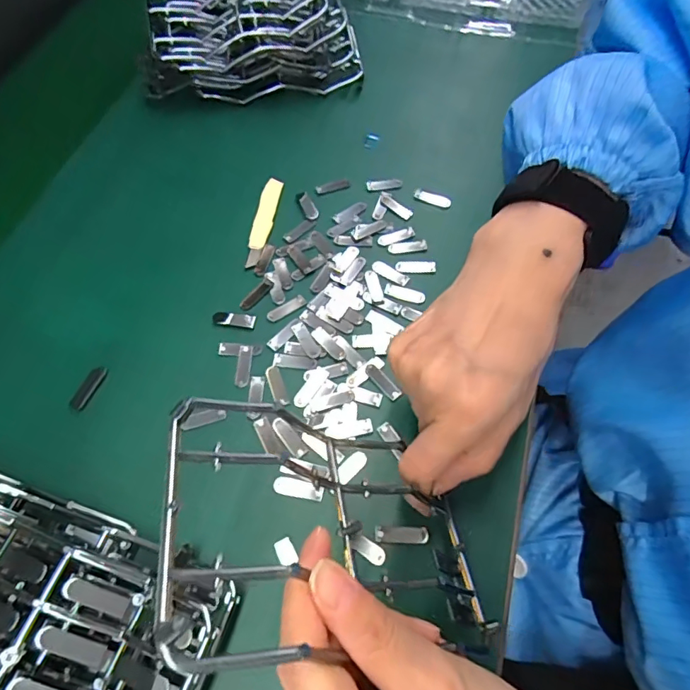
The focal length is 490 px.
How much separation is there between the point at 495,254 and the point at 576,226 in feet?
0.131

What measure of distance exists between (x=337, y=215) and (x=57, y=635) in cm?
29.7

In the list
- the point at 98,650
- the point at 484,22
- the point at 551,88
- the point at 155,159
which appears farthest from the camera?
the point at 484,22

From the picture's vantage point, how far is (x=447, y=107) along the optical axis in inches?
16.83

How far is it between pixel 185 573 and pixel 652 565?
0.212 metres

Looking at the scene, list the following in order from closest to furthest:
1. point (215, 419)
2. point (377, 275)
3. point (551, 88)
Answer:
point (551, 88) → point (215, 419) → point (377, 275)

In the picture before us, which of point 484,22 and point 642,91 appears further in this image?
point 484,22

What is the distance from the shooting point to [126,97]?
0.425 meters

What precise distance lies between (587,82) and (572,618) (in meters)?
0.323

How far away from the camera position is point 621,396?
0.866 ft

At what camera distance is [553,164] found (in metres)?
0.241

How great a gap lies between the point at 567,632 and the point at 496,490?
5.66 inches

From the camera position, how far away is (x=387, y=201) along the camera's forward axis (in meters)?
0.372

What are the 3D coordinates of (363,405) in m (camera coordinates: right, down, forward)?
(0.011, 0.037, 0.298)

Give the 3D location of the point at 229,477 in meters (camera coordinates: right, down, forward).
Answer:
(-0.065, 0.075, 0.277)

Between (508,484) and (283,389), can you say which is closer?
(508,484)

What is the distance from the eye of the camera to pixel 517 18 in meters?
0.477

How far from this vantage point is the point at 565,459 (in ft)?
1.203

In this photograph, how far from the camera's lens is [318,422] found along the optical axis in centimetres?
29.1

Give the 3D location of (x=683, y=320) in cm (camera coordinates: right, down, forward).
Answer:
(16.2, -1.2, 23.5)

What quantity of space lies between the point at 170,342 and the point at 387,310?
0.145m

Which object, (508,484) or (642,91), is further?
(508,484)

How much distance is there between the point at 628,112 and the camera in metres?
0.228
